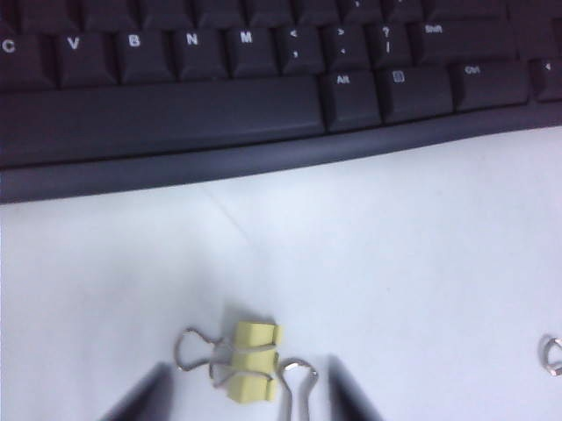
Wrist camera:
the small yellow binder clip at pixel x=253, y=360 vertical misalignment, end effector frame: 3cm down
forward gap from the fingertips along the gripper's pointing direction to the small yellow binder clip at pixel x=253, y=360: 3cm
